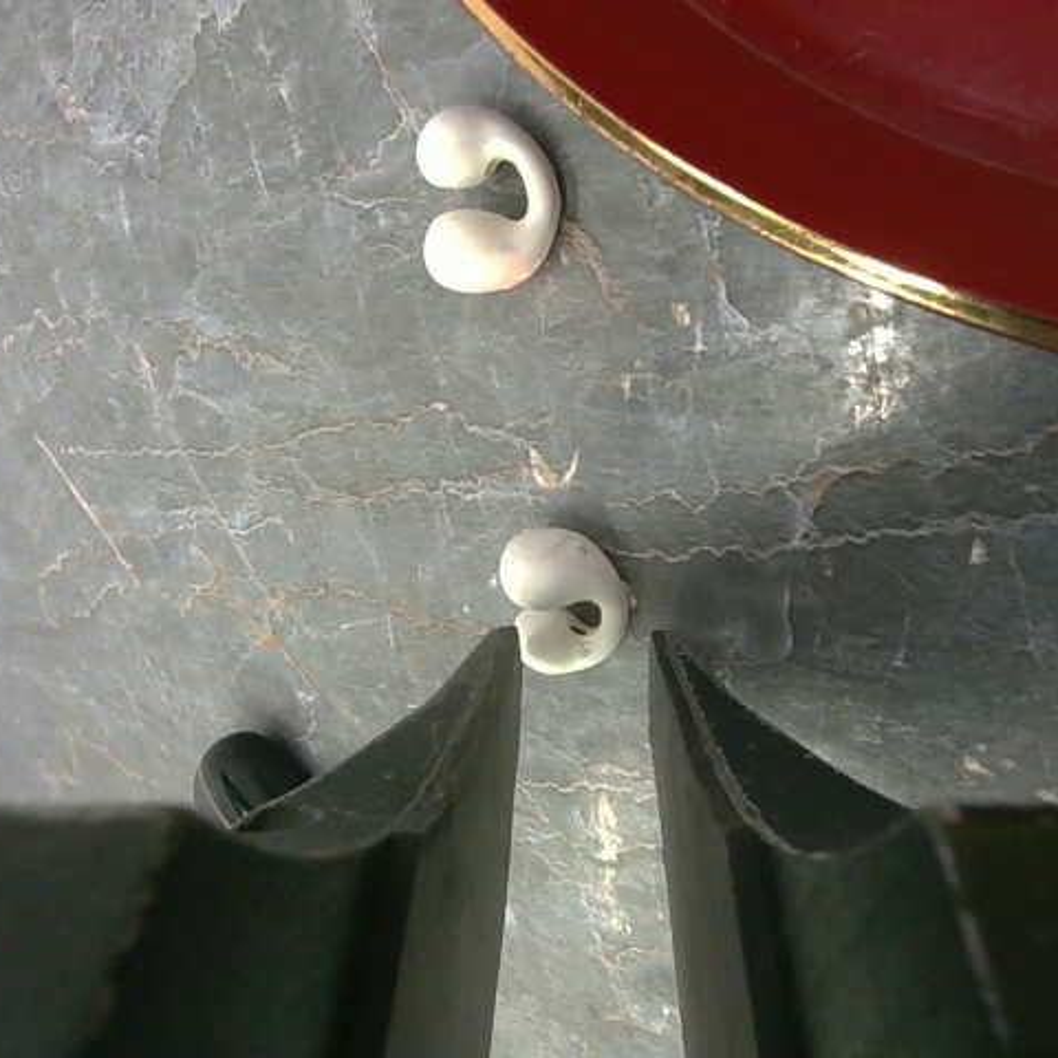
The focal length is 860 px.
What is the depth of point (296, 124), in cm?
16.5
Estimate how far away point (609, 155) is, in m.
0.126
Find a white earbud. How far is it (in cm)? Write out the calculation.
Position in the image: (481, 252)
Opposite edges: (483, 109), (496, 290)
Apparent size = sqrt((496 - 483)^2 + (290 - 109)^2) = 181 px
Actual size: about 2.6 cm
Distance = focal length * actual size / apparent size = 860 * 2.6 / 181 = 12.4 cm
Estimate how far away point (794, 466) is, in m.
0.125
